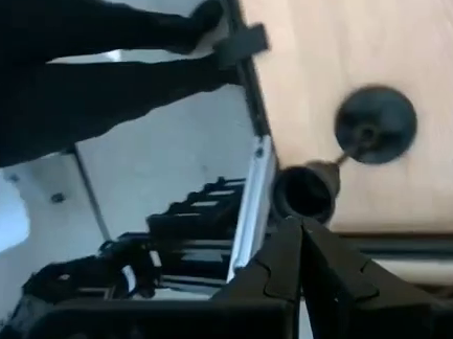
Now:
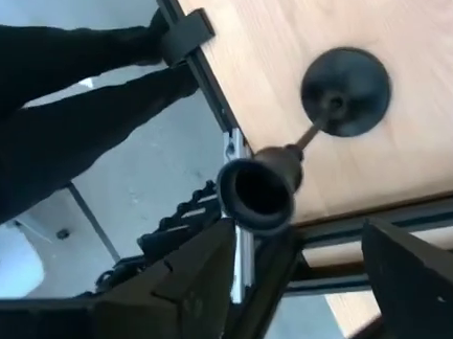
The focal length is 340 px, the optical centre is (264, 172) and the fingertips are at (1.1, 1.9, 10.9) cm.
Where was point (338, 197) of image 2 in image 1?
[349, 216]
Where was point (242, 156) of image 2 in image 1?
[269, 161]
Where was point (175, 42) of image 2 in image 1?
[230, 48]
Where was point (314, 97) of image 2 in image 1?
[350, 125]
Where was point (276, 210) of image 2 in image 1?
[314, 215]
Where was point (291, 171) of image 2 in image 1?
[334, 185]
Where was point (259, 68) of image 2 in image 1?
[302, 88]
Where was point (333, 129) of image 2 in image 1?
[358, 154]
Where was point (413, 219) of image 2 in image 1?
[416, 249]
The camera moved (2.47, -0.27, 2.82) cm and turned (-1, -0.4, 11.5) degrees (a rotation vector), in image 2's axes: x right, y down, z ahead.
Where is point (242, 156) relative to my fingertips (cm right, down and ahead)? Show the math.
In image 1: (269, 161)
Lens distortion: small
Without the rotation = (269, 161) rotated by (1, 0.4, -11.5) degrees = (268, 154)
Shift in x = 268 - 242 = 26 px
Pixels from centre = 268 - 264 = 4 px
Depth = (focal length * move right - pixels from centre * move ahead) / shift = (340 * 2.47 - 4 * 2.82) / 26 = (839.8 - 11.28) / 26 = 828.52 / 26 = 31.9 cm
Right of the camera = (x - centre x) * depth / focal length = (242 - 264) * 31.9 / 340 = -2.1 cm
Down from the camera = (y - centre y) * depth / focal length = (156 - 172) * 31.9 / 340 = -1.5 cm
Offset = (right, down, depth) - fingertips = (-2.1, -1.5, 31.9) - (1.1, 1.9, 10.9) = (-3.2, -3.4, 21.0) cm
Between the fingers? no
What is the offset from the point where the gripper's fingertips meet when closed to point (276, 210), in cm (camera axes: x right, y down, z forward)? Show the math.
In image 1: (314, 215)
Lens distortion: small
Without the rotation = (314, 215) rotated by (1, 0.4, -11.5) degrees = (323, 198)
Shift in x = 323 - 276 = 47 px
Pixels from centre = 323 - 264 = 59 px
Depth = (focal length * move right - pixels from centre * move ahead) / shift = (340 * 2.47 - 59 * 2.82) / 47 = (839.8 - 166.38) / 47 = 673.42 / 47 = 14.3 cm
Right of the camera = (x - centre x) * depth / focal length = (276 - 264) * 14.3 / 340 = 0.5 cm
Down from the camera = (y - centre y) * depth / focal length = (210 - 172) * 14.3 / 340 = 1.6 cm
Offset = (right, down, depth) - fingertips = (0.5, 1.6, 14.3) - (1.1, 1.9, 10.9) = (-0.6, -0.3, 3.4) cm
Between the fingers? no
